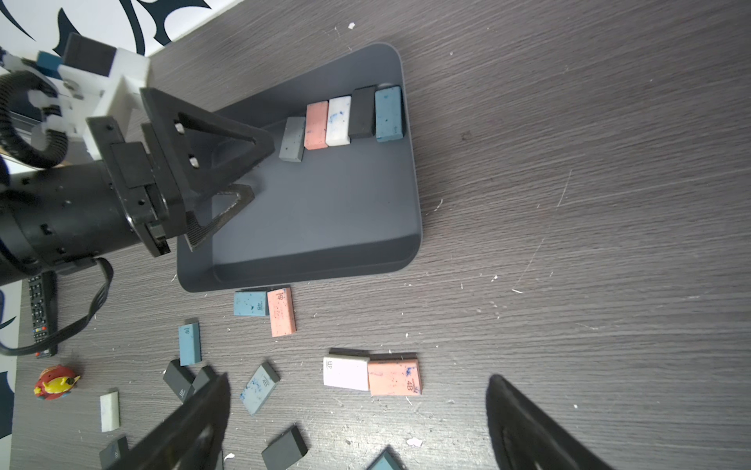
Query: For this image, determine the depth of the box at column 316, row 212.
(A) 236.8 cm
(B) 28.1 cm
(C) 57.2 cm
(D) 116.4 cm
Result: B
Query: What's the sideways correction so the jaws line up with the box at column 316, row 212?
(A) right 5.4 cm
(B) left 5.4 cm
Result: B
